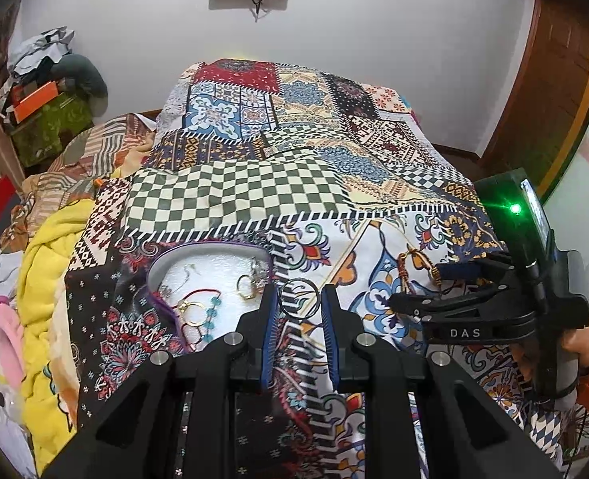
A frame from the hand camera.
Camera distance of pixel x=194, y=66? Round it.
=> approximately 23 inches
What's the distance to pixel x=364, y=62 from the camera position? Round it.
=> approximately 46 inches
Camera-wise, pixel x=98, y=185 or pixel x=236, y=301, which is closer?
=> pixel x=236, y=301
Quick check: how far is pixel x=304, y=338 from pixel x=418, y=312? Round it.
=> approximately 4 inches
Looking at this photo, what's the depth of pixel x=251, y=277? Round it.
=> approximately 7 inches
